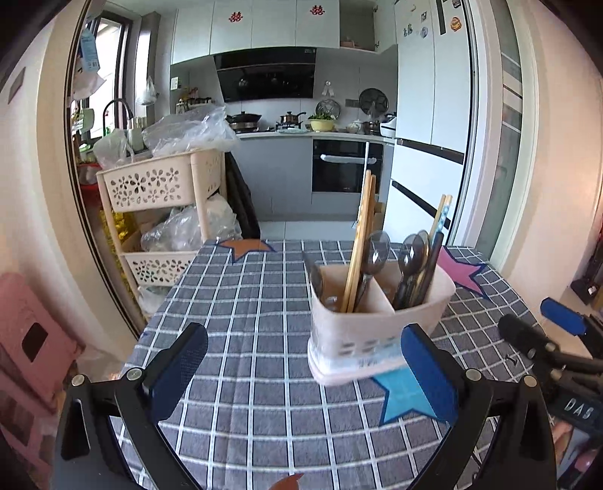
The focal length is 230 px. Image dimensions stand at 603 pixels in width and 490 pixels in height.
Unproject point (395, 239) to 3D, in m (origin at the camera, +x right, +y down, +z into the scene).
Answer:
(0.576, -0.120, 1.394)

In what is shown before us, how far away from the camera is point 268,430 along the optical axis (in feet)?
0.669

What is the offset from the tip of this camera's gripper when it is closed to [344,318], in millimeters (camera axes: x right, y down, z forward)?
(34, 16, 60)

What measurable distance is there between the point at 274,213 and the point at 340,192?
605mm

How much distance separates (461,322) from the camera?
1.085 ft

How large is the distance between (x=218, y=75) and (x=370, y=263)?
7.587 feet

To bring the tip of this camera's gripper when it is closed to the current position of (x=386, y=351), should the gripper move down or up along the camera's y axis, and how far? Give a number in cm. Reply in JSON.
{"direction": "down", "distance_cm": 7.0}

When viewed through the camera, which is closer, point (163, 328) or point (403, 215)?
point (163, 328)

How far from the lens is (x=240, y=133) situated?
5.552ft

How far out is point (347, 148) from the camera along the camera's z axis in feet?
5.639

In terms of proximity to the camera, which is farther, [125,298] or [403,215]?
[403,215]

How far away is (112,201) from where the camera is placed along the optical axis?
1.736 ft

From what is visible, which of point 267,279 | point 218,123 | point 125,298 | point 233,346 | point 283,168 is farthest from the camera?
point 283,168

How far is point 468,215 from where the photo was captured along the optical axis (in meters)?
0.515

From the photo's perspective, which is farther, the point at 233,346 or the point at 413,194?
the point at 413,194

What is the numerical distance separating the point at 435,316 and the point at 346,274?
0.374ft

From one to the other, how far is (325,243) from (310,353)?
0.328m

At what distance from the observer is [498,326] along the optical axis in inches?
12.13

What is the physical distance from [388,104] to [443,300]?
2.506 m

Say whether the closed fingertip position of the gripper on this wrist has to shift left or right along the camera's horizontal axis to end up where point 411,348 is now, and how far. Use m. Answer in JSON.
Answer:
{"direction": "right", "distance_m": 0.051}

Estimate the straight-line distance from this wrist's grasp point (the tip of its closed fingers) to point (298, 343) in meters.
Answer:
0.205

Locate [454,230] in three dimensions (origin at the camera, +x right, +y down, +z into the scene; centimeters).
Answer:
(44.4, -8.2, 58.2)

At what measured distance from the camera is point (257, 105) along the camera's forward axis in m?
1.880

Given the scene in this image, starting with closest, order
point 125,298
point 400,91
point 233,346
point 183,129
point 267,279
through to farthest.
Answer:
point 233,346 < point 267,279 < point 183,129 < point 125,298 < point 400,91

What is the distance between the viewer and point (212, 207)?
633 mm

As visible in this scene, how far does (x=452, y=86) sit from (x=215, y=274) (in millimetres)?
1085

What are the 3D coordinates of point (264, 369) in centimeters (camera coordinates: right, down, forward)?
(-5.2, 14.5, 27.5)
